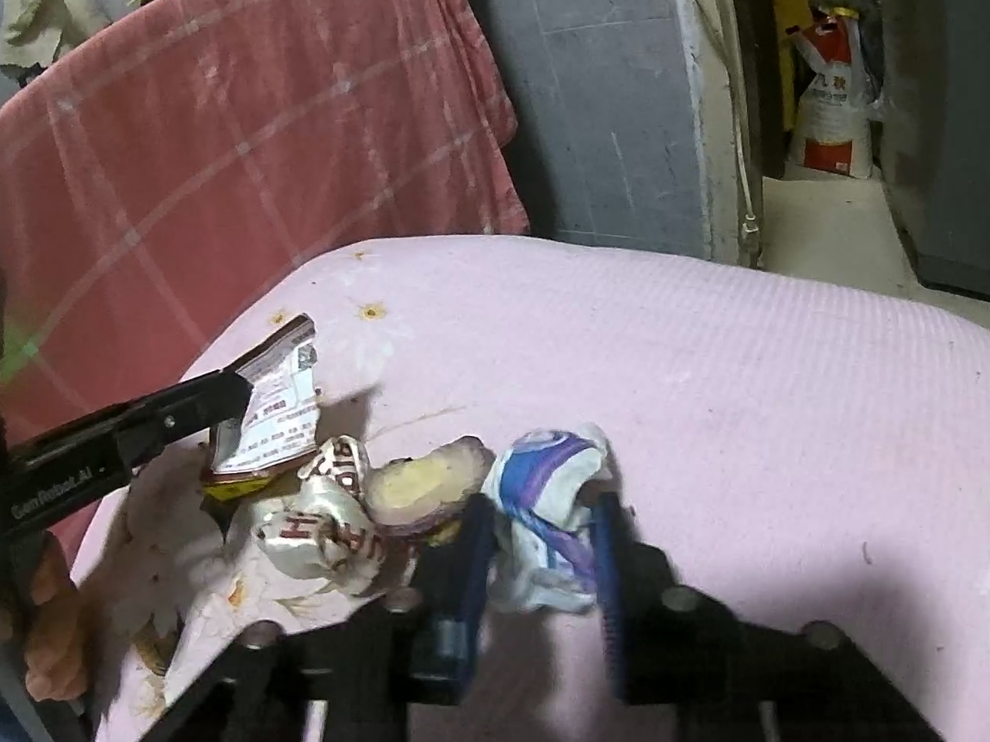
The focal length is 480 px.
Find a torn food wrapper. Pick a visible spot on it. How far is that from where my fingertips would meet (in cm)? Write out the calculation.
Where the fingertips would meet: at (541, 522), depth ≈ 12.9 cm
Torn food wrapper: at (544, 561), depth ≈ 11.5 cm
Ahead = object depth - fingertip depth = 11.5 - 12.9 = -1.4 cm
Right of the fingertips ≈ 0.1 cm
Down from the fingertips ≈ 0.7 cm
Total distance = √(ahead² + right² + down²) = √((-1.4)² + 0.1² + 0.7²) = 1.6 cm
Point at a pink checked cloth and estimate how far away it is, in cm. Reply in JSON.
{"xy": [316, 97], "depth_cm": 29.1}
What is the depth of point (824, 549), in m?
0.099
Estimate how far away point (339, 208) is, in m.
0.350
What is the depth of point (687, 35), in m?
0.377
